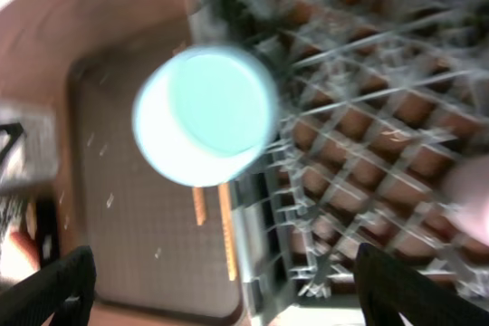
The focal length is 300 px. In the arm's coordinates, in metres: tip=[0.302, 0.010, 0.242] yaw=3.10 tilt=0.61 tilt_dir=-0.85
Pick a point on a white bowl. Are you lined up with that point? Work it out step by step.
White bowl: pixel (205, 117)
Going straight down, the gripper lands at: (327, 195)
Gap right in the picture ≈ -0.070 m
Gap up in the picture ≈ 0.068 m
Picture right, in the arm's axes = (cos(yaw), sin(yaw)) = (cos(3.10), sin(3.10)) = (-0.999, 0.042)
Picture up, in the arm's axes = (-sin(yaw), cos(yaw)) = (-0.042, -0.999)
Move = gap right × picture right + gap up × picture up = -0.070 × (-0.999, 0.042) + 0.068 × (-0.042, -0.999) = (0.067, -0.071) m
Goal = tip + move = (0.302, 0.010) + (0.067, -0.071) = (0.369, -0.061) m
Length of the move = √(0.067² + (-0.071)²) = 0.098 m
Lined up (within 0.02 m)? 0.098 ≥ 0.02, so no
